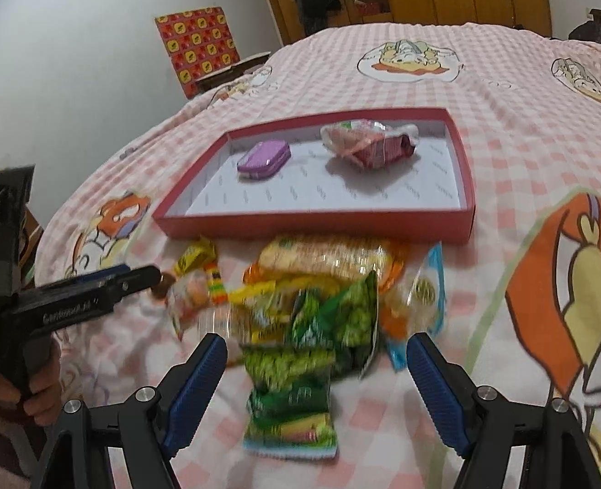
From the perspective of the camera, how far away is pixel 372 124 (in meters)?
0.246

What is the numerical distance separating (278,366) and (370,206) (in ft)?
0.473

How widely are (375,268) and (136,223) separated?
0.972 ft

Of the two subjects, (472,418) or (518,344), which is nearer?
(472,418)

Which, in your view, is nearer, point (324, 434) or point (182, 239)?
point (324, 434)

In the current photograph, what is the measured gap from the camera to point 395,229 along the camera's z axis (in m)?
0.176

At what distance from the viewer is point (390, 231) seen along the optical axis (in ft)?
0.582

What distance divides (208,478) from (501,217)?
0.856ft

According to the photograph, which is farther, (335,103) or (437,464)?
(335,103)

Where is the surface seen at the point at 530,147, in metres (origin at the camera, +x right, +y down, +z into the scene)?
(0.230, -0.104, 0.202)

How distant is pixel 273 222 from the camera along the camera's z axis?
0.204 metres

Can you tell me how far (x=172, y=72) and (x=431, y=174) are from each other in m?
2.208

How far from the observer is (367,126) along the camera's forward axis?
0.794ft

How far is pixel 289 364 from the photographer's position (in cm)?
12.1

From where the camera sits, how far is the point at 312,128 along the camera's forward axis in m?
0.317

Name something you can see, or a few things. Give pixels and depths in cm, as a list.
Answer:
- green snack packet (292, 394): 11.3 cm

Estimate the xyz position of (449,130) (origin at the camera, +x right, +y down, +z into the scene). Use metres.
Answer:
(0.144, -0.115, 0.232)

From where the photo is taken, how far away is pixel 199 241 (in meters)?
0.244
